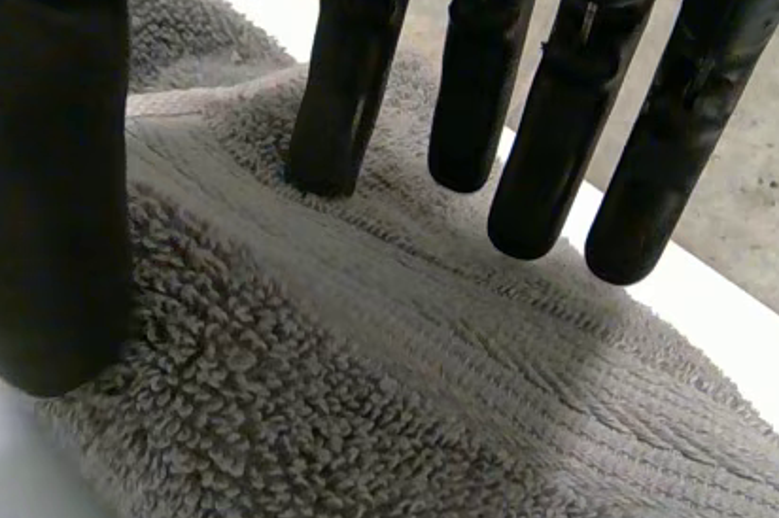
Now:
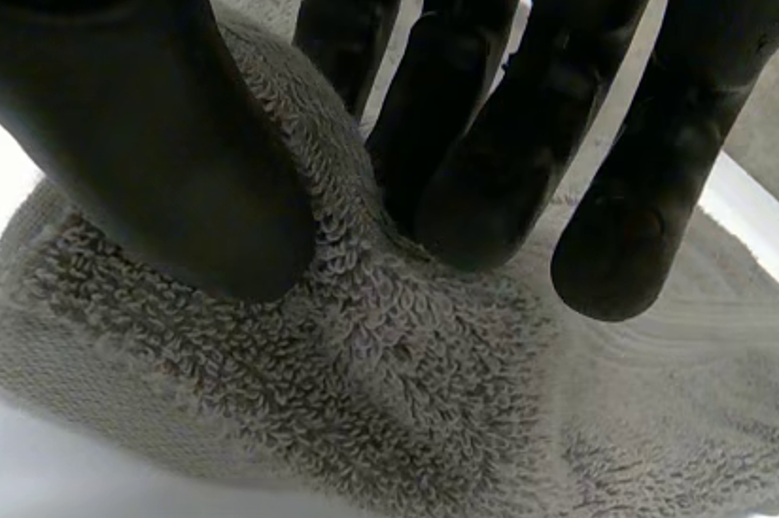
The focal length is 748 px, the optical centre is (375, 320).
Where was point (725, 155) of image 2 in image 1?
hidden
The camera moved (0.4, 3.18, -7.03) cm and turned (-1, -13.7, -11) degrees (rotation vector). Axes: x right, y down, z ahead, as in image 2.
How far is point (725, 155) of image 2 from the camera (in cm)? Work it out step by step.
In image 1: hidden, so can't triangulate
Depth by eye ~ 64.6 cm
